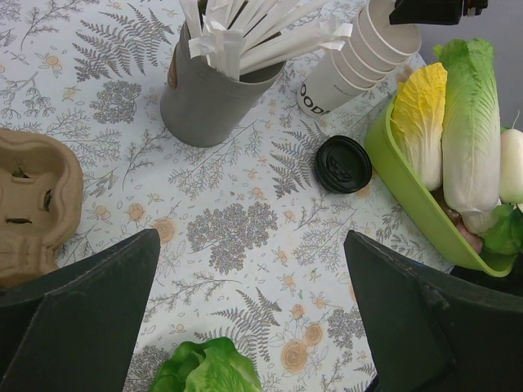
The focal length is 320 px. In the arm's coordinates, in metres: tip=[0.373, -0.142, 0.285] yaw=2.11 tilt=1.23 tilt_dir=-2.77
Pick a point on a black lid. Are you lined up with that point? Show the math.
Black lid: pixel (341, 162)
Spot straight below the gripper: (161, 276)
Error right in the picture ~ 0.257 m
Error up in the picture ~ 0.183 m
Picture right, in the arm's axes = (cos(yaw), sin(yaw)) = (cos(2.11), sin(2.11)) = (-0.513, 0.858)
Picture up, in the arm's axes = (-sin(yaw), cos(yaw)) = (-0.858, -0.513)
Move = error right * picture right + error up * picture up = 0.257 * (-0.513, 0.858) + 0.183 * (-0.858, -0.513) = (-0.289, 0.127) m
Goal = tip + move = (0.373, -0.142) + (-0.289, 0.127) = (0.084, -0.015) m
Distance to move = sqrt((-0.289)**2 + 0.127**2) = 0.316 m
Lined up (within 0.02 m)? 0.316 >= 0.02, so no
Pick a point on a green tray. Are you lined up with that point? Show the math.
Green tray: pixel (395, 171)
Spot straight below the gripper: (161, 276)
Error right in the picture ~ 0.342 m
Error up in the picture ~ 0.174 m
Picture right, in the arm's axes = (cos(yaw), sin(yaw)) = (cos(2.11), sin(2.11)) = (-0.513, 0.858)
Picture up, in the arm's axes = (-sin(yaw), cos(yaw)) = (-0.858, -0.513)
Move = error right * picture right + error up * picture up = 0.342 * (-0.513, 0.858) + 0.174 * (-0.858, -0.513) = (-0.325, 0.204) m
Goal = tip + move = (0.373, -0.142) + (-0.325, 0.204) = (0.048, 0.062) m
Distance to move = sqrt((-0.325)**2 + 0.204**2) = 0.384 m
Lined up (within 0.02 m)? 0.384 >= 0.02, so no
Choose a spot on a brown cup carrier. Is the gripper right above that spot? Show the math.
Brown cup carrier: pixel (41, 171)
Spot straight below the gripper: (161, 276)
Error right in the picture ~ -0.132 m
Error up in the picture ~ 0.091 m
Picture right, in the arm's axes = (cos(yaw), sin(yaw)) = (cos(2.11), sin(2.11)) = (-0.513, 0.858)
Picture up, in the arm's axes = (-sin(yaw), cos(yaw)) = (-0.858, -0.513)
Move = error right * picture right + error up * picture up = -0.132 * (-0.513, 0.858) + 0.091 * (-0.858, -0.513) = (-0.010, -0.160) m
Goal = tip + move = (0.373, -0.142) + (-0.010, -0.160) = (0.363, -0.302) m
Distance to move = sqrt((-0.010)**2 + (-0.160)**2) = 0.160 m
Lined up (within 0.02 m)? 0.160 >= 0.02, so no
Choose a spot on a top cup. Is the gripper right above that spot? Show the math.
Top cup: pixel (396, 41)
Spot straight below the gripper: (161, 276)
Error right in the picture ~ 0.237 m
Error up in the picture ~ 0.289 m
Picture right, in the arm's axes = (cos(yaw), sin(yaw)) = (cos(2.11), sin(2.11)) = (-0.513, 0.858)
Picture up, in the arm's axes = (-sin(yaw), cos(yaw)) = (-0.858, -0.513)
Move = error right * picture right + error up * picture up = 0.237 * (-0.513, 0.858) + 0.289 * (-0.858, -0.513) = (-0.370, 0.055) m
Goal = tip + move = (0.373, -0.142) + (-0.370, 0.055) = (0.003, -0.087) m
Distance to move = sqrt((-0.370)**2 + 0.055**2) = 0.374 m
Lined up (within 0.02 m)? 0.374 >= 0.02, so no
